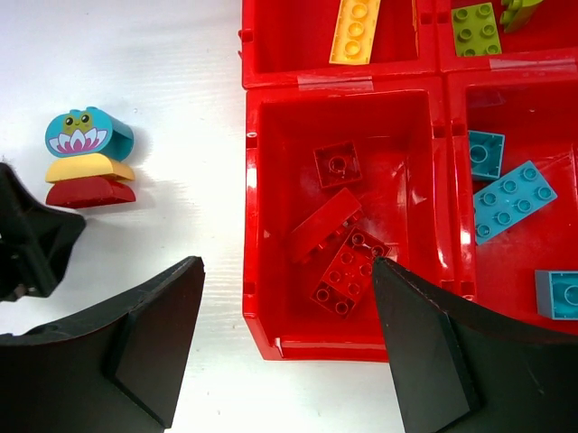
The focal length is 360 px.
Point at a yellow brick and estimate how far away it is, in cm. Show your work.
Location: (356, 24)
Opposite edges: (336, 28), (374, 35)
Size in the image = sqrt((374 - 336)^2 + (35 - 28)^2) = 39 px
Real size ≈ 3.1 cm
Distance = focal length * real size / size in the image = 360 * 3.1 / 39 = 28.6 cm
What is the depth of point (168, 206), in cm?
30.8
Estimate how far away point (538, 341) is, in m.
0.06
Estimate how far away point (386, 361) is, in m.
0.23
